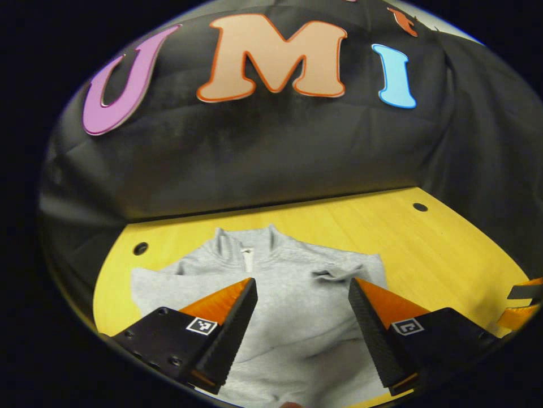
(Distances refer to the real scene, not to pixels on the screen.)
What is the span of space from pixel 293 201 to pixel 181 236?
31.6cm

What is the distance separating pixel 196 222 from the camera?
446mm

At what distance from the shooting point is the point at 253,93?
0.320 meters

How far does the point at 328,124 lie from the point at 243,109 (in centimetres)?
20.4

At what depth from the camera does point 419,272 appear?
0.755 feet

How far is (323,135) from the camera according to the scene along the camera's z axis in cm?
39.8

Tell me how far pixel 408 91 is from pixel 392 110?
10.2 cm

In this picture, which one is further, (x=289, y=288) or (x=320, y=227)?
(x=320, y=227)

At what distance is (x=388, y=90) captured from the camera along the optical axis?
310mm

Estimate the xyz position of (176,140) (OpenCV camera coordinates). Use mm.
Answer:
(-220, -158, 346)

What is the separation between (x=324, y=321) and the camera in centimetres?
18.8

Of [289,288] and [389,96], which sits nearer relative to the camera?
[289,288]

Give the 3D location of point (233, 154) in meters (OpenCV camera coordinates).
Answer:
(-0.094, -0.130, 0.410)

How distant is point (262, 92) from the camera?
0.321 meters

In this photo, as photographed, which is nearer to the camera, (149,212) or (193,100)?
(193,100)

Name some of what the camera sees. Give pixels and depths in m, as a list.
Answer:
- grey garment [288, 294]: 0.236 m
- yellow worktop [452, 249]: 0.245 m

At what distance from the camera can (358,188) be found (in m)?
0.482

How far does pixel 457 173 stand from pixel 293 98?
66.9 centimetres
